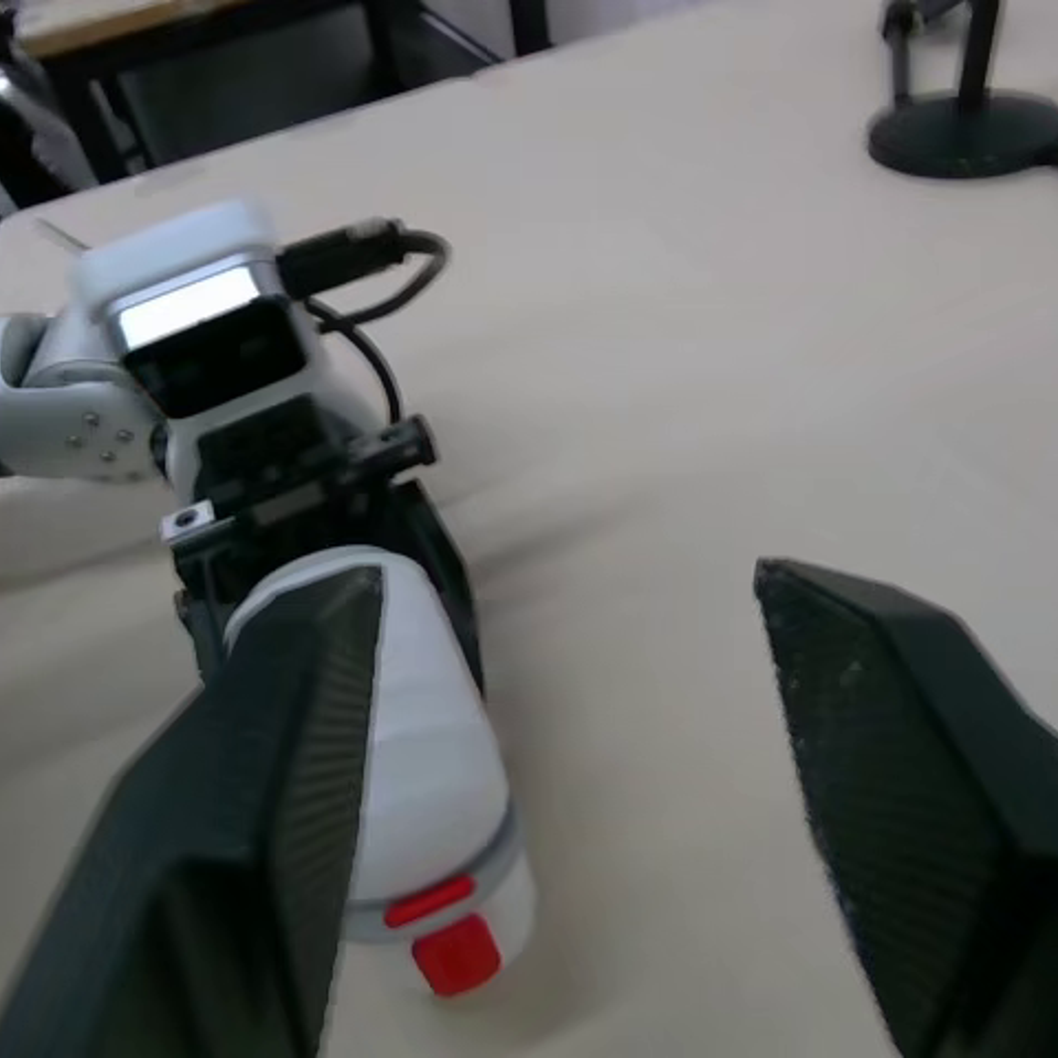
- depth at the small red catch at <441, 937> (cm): 16.6
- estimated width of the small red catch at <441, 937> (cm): 1.6
